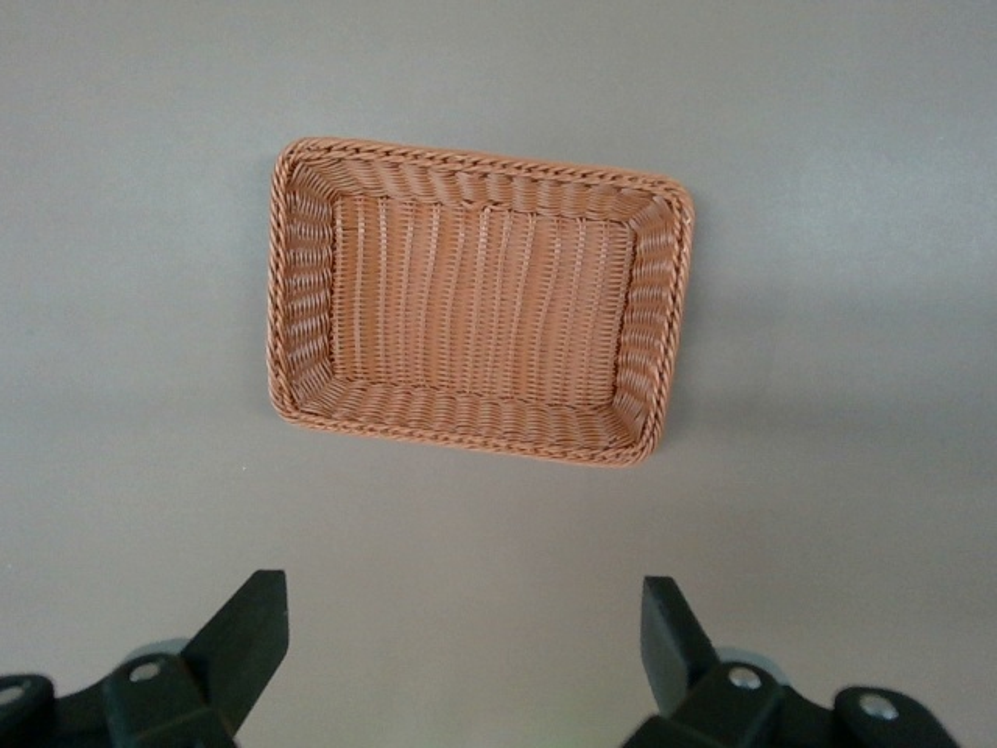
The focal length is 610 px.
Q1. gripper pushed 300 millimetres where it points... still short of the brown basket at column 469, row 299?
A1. yes

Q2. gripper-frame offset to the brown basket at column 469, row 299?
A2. left 22 millimetres / up 102 millimetres / forward 406 millimetres

